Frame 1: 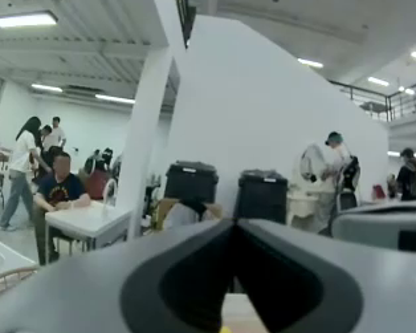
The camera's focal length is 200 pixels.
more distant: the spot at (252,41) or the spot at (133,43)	The spot at (252,41)
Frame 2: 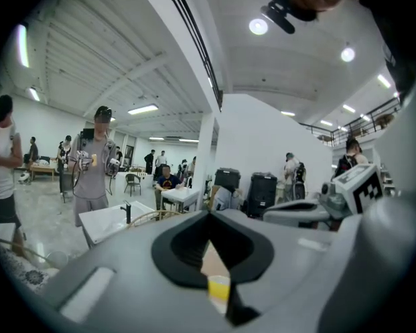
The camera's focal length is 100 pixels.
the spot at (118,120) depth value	3.32 meters
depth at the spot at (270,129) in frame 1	2.91 meters
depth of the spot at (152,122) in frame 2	3.22 meters
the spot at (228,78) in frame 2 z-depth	3.66 meters
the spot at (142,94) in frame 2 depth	1.53 meters
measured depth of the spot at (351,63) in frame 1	5.92 meters
